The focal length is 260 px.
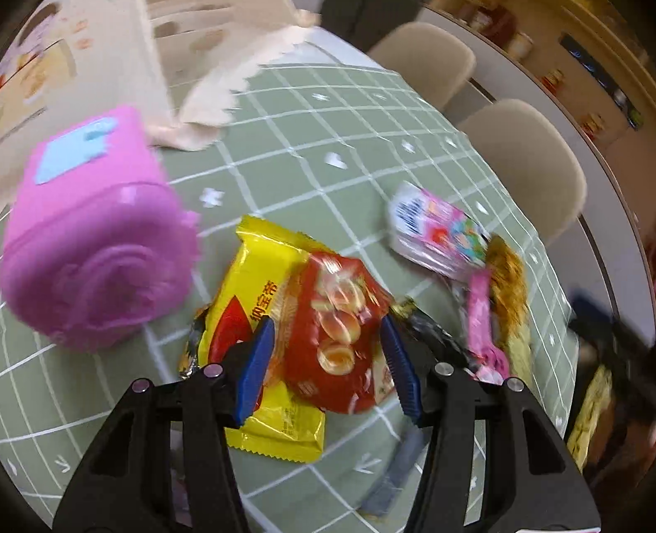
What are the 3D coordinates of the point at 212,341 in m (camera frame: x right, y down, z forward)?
(-0.049, 0.032, 0.097)

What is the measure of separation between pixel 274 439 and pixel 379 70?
481mm

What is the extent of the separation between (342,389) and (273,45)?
1.314 feet

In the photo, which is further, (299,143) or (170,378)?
(299,143)

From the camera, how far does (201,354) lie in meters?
0.096

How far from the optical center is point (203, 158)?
15.9cm

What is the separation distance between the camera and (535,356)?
185 millimetres

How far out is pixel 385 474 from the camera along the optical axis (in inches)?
4.42

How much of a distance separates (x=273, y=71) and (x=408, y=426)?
0.365 metres

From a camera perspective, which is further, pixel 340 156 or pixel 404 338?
pixel 340 156

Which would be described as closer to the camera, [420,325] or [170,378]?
[170,378]

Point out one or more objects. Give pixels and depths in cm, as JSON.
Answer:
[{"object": "green checked desk", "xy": [287, 132], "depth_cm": 19.4}]

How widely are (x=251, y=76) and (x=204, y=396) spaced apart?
299 mm

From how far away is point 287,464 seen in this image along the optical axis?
0.337ft

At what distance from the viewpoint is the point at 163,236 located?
0.072 meters

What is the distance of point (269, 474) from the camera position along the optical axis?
9.7 cm

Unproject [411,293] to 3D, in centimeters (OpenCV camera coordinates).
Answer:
(5.7, 1.8, 16.7)

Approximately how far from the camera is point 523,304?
0.142 meters
